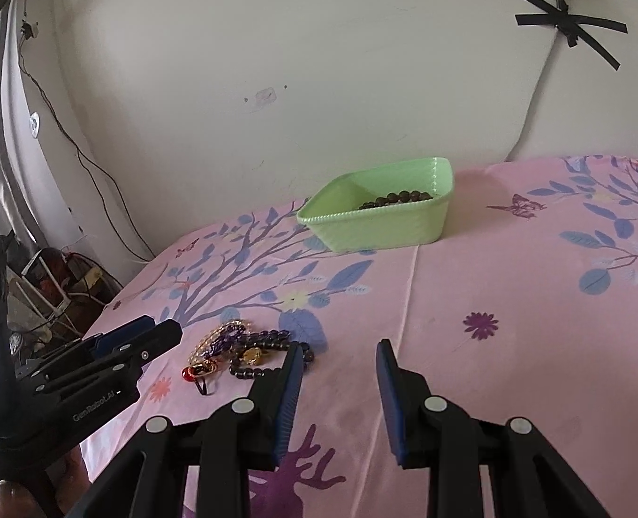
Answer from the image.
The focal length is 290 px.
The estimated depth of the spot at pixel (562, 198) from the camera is 26.0 cm.
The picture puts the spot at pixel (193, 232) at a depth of 65.9 cm.
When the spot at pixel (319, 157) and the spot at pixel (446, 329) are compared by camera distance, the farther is the spot at pixel (319, 157).
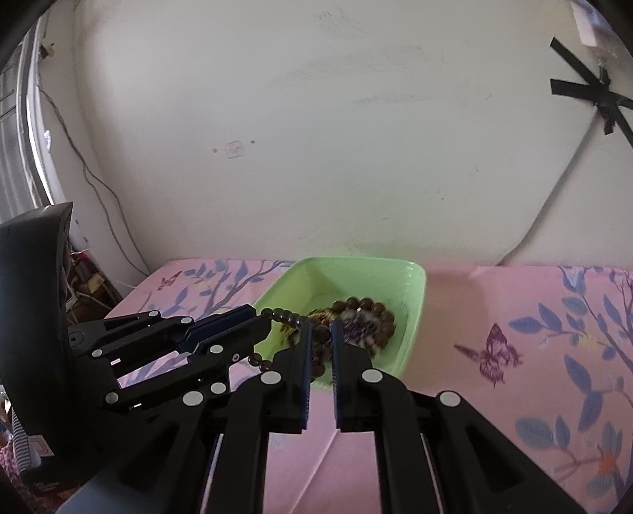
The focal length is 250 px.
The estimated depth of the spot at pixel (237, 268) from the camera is 46.8 cm.
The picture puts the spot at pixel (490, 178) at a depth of 21.7 cm.
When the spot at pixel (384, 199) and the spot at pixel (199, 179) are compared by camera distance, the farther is the spot at pixel (199, 179).
